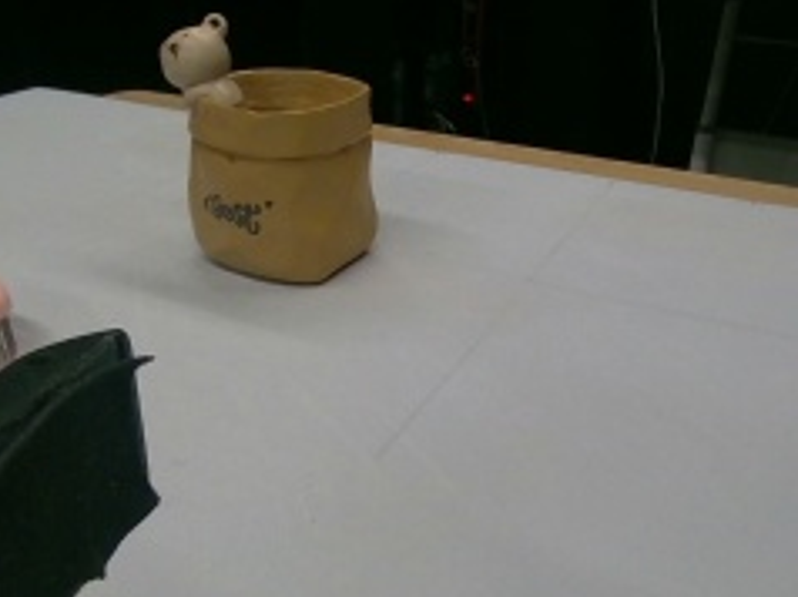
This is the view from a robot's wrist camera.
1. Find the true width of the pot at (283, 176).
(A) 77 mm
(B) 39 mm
A
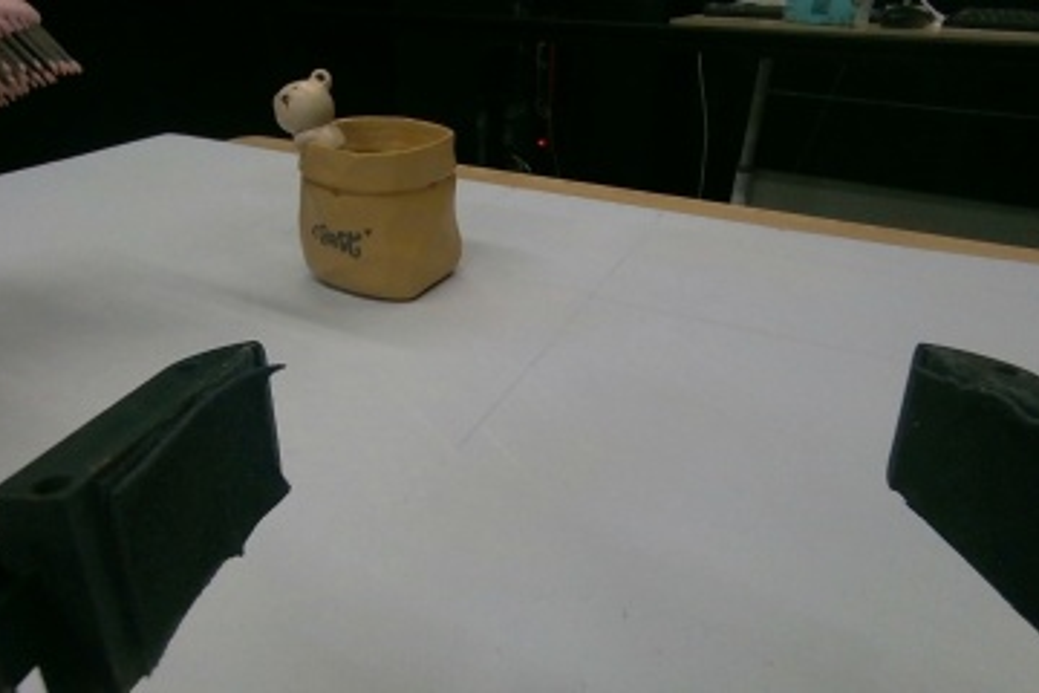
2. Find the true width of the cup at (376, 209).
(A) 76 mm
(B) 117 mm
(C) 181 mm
A
